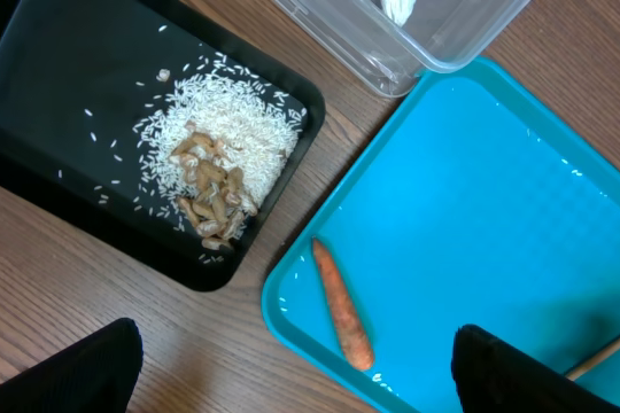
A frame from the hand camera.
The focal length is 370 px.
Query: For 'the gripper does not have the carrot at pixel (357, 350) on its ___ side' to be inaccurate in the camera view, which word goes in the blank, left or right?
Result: right
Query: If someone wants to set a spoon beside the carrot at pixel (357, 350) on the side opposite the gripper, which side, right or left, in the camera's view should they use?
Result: right
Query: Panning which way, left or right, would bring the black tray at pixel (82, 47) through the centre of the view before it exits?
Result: left
